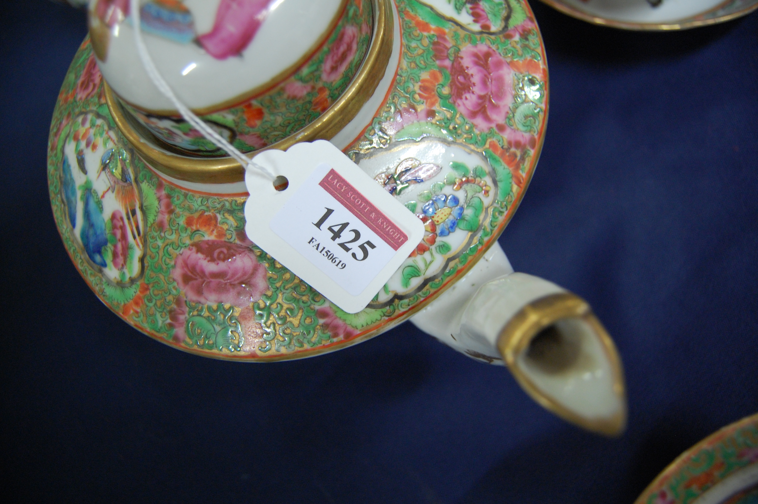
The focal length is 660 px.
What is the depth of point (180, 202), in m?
0.197
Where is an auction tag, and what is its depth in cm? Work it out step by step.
Location: (329, 222)
Endpoints: (255, 161), (393, 272)
Size in pixels = √((393 − 255)² + (272 − 161)²) = 177 px
True size ≈ 5.1 cm
Depth = focal length × true size / size in pixels = 660 × 5.1 / 177 = 19.0 cm
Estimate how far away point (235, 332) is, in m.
0.200
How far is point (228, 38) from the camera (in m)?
0.154
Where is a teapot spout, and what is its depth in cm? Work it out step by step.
Location: (535, 340)
Endpoints: (453, 286), (625, 404)
Size in pixels = √((625 − 453)² + (404 − 286)²) = 209 px
True size ≈ 4.9 cm
Depth = focal length × true size / size in pixels = 660 × 4.9 / 209 = 15.5 cm
